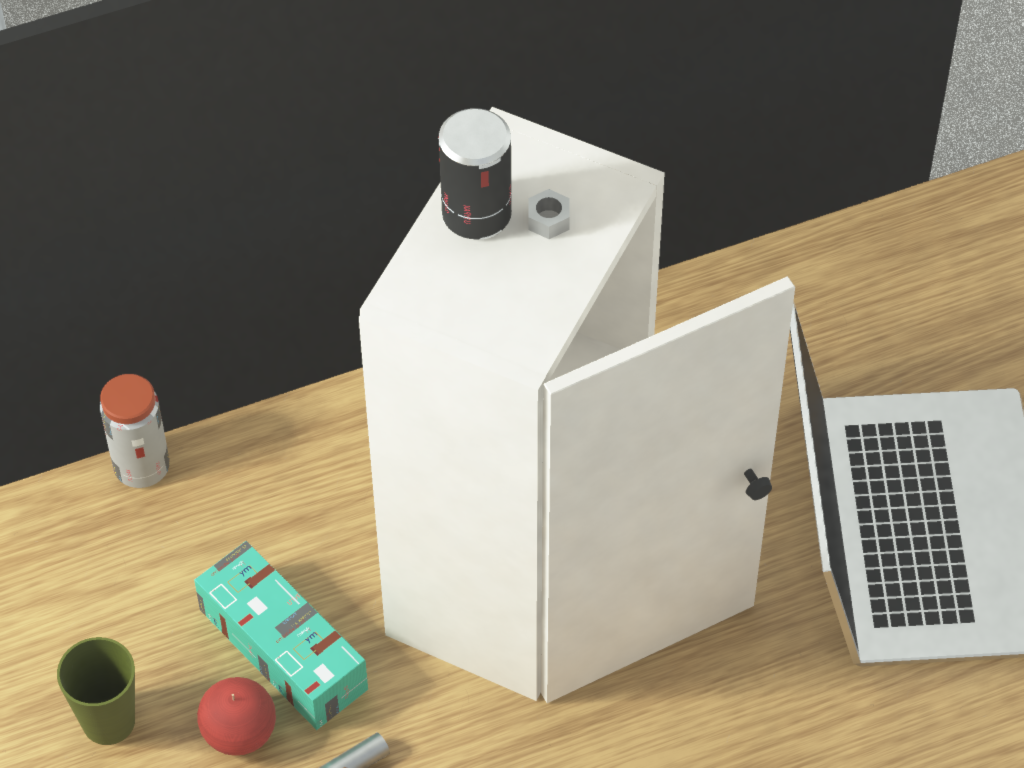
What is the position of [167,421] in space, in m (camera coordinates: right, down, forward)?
(-0.448, 0.049, 3.833)

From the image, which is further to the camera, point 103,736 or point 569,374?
point 103,736

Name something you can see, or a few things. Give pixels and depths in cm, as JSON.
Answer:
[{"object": "box", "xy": [281, 635], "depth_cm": 314.9}, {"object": "cup", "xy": [100, 688], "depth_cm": 316.4}]

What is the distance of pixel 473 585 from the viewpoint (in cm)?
303.6

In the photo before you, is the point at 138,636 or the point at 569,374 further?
the point at 138,636

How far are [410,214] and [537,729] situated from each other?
2.592ft

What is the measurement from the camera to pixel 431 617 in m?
3.14

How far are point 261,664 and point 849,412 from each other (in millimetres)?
736

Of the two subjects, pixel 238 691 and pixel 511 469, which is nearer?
pixel 511 469

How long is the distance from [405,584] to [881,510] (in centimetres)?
56.4

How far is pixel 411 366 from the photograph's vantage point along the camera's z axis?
9.007 feet

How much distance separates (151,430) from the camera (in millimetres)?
3246

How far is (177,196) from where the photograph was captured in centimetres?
346.8

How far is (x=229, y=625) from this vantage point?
318.6 cm

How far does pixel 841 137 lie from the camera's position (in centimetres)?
390.5

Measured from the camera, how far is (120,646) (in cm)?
309.1

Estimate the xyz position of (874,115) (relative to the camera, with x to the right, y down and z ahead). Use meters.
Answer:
(0.479, -0.355, 3.893)

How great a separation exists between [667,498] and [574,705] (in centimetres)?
34.3
